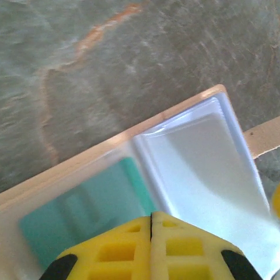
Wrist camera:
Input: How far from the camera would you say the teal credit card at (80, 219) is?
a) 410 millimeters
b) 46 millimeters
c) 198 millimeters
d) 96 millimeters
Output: d
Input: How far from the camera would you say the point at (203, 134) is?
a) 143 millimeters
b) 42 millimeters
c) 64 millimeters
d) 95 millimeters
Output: a
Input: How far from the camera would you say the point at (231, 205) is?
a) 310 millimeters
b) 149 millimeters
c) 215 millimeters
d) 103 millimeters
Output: b
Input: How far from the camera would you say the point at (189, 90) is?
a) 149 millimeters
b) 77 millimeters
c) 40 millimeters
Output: a
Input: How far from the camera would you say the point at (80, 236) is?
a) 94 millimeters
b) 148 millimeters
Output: a
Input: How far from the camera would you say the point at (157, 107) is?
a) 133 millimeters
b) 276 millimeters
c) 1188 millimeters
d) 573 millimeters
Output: a
